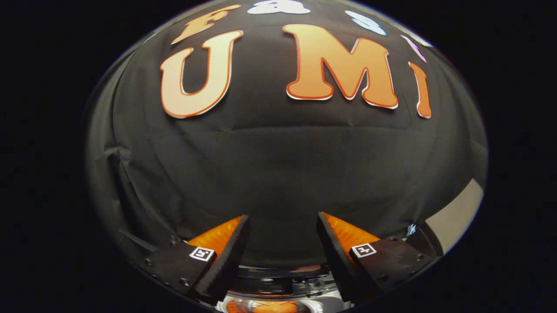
Where in the image do you see a black cloth wall, and how far from the camera (in metres)? (Use NOT_FOUND if it's out of view.)
<278, 165>, 0.416 meters

So how far away from us is the spot at pixel <179, 168> in this picture in metres? Just the number.
0.429

Judge whether the spot at pixel <287, 144> lies more than 0.18 meters away from the camera.
Yep.

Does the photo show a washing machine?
Nope.

